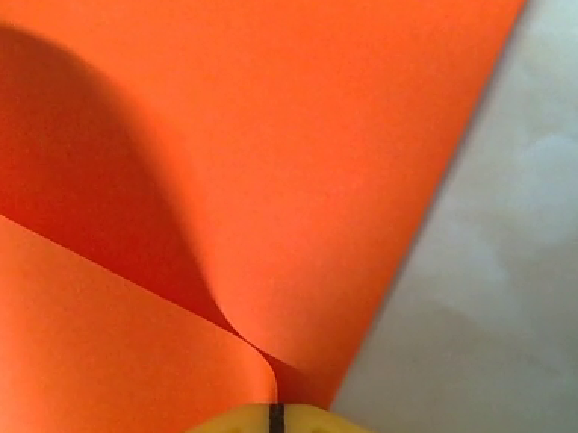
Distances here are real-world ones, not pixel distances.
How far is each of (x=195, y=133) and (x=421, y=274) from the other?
0.041 m

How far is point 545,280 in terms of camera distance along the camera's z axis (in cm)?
8.1

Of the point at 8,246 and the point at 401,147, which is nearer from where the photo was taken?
the point at 401,147

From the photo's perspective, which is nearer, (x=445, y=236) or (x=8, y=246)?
(x=445, y=236)

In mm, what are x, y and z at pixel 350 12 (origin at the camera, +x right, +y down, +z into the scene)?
(9, -29, 85)

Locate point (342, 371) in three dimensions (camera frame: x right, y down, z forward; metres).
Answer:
(0.008, 0.023, 0.090)

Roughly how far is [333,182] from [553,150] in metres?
0.030

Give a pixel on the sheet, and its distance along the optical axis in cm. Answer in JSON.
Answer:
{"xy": [247, 71], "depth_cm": 9.1}

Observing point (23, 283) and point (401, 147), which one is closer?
point (401, 147)

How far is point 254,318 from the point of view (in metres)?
0.093

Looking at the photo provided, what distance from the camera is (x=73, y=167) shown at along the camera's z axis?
0.101 m

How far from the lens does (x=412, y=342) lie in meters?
0.088

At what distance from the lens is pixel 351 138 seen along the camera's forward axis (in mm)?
86

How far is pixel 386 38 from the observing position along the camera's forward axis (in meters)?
0.084

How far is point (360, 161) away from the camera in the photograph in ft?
0.283

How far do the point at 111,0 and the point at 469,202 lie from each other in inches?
2.58

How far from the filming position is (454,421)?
87 millimetres
